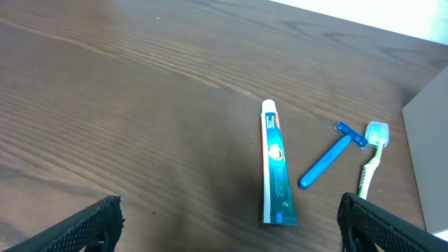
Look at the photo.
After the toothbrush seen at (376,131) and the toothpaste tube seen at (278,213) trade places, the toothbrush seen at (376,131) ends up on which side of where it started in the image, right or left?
Left.

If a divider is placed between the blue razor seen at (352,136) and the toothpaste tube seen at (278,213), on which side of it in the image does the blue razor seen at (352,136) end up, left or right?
Right.

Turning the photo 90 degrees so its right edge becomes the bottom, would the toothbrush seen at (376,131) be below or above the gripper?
Below.

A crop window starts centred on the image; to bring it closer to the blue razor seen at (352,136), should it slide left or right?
Right.

